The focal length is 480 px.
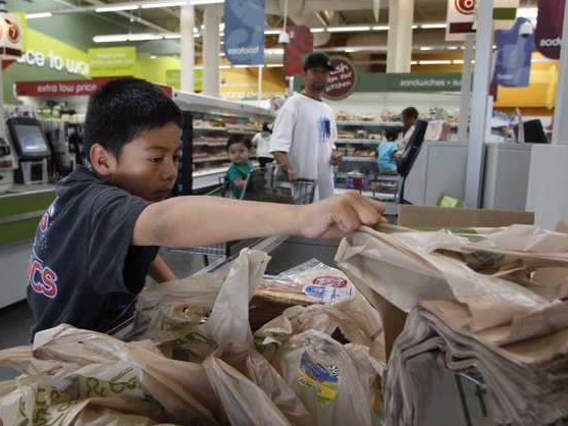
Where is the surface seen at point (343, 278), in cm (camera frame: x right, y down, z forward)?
(18, 20, 143)

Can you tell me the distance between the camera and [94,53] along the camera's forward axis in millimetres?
12791

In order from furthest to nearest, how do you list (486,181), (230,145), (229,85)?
(229,85), (230,145), (486,181)

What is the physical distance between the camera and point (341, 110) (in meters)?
11.3

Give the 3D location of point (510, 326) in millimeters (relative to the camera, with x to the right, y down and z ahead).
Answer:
(212, 106, 445)

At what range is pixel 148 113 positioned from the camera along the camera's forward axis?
110 centimetres

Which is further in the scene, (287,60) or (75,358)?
(287,60)

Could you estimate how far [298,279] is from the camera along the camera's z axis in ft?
4.64

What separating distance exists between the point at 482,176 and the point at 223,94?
18.0m

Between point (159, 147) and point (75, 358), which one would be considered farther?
point (159, 147)

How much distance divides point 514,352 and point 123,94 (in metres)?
1.01

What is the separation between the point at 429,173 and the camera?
10.1ft

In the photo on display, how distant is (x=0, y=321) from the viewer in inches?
149

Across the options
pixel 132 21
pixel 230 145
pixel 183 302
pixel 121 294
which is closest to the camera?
pixel 183 302

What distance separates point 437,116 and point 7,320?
5.74 m

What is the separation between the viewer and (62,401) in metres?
0.70

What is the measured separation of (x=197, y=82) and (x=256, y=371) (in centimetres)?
1661

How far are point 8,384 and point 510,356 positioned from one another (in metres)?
0.68

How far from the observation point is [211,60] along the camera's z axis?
45.1ft

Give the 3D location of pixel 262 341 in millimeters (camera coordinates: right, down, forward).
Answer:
(-40, 243, 899)

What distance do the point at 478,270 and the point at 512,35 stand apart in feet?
36.9

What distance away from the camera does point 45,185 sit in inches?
176
